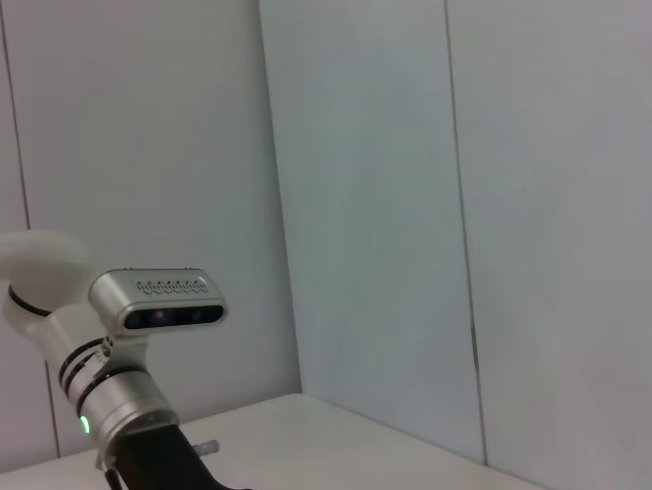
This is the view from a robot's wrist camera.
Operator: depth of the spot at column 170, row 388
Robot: approximately 904 millimetres
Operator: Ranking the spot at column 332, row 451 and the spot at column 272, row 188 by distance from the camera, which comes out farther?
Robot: the spot at column 272, row 188
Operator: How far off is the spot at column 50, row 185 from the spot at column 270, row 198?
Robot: approximately 319 millimetres
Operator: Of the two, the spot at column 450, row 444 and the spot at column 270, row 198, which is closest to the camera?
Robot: the spot at column 450, row 444
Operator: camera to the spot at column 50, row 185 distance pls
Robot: approximately 815 millimetres
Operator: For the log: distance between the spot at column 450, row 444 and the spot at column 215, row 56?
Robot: approximately 635 millimetres
